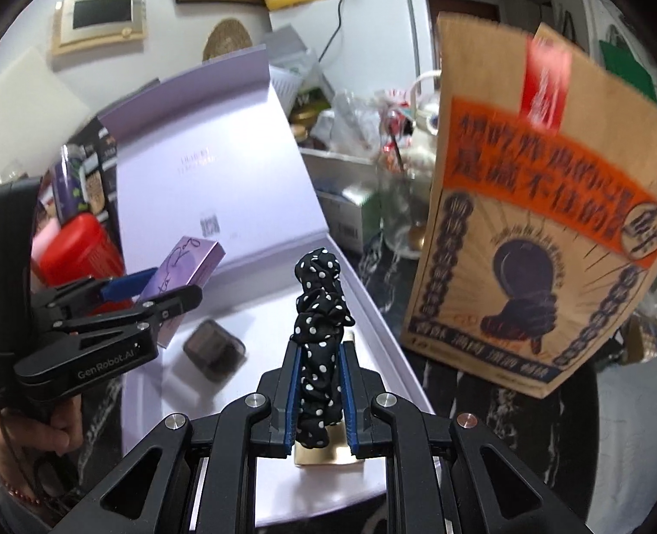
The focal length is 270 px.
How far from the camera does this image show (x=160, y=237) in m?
0.24

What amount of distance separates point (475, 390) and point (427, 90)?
839 mm

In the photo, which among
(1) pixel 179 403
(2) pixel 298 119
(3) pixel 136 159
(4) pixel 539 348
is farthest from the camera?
(2) pixel 298 119

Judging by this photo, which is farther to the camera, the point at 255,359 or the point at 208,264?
the point at 255,359

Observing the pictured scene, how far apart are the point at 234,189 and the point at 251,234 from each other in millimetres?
52

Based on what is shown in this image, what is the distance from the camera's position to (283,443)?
0.195 feet

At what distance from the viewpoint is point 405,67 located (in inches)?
24.69

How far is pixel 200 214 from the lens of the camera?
0.805 ft

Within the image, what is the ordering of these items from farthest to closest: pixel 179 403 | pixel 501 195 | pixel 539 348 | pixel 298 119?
pixel 298 119
pixel 179 403
pixel 539 348
pixel 501 195

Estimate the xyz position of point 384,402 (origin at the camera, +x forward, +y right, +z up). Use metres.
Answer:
(0.073, 0.018, -0.042)

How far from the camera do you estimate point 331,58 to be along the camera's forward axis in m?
0.66

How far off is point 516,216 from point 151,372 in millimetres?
315

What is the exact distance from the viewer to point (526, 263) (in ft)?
0.37

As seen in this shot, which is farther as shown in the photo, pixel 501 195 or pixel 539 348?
pixel 539 348

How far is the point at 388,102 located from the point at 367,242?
0.49m

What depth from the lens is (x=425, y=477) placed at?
42 millimetres

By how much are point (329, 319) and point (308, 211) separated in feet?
0.54

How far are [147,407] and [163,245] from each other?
0.534 ft

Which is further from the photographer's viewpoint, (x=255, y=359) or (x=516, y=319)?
(x=255, y=359)

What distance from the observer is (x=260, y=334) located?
0.823 feet

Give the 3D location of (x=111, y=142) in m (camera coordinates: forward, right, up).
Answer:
(0.248, -0.302, 0.180)

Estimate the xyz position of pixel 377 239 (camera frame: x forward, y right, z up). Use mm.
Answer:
(328, 62, 34)

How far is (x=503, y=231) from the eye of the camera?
0.371ft
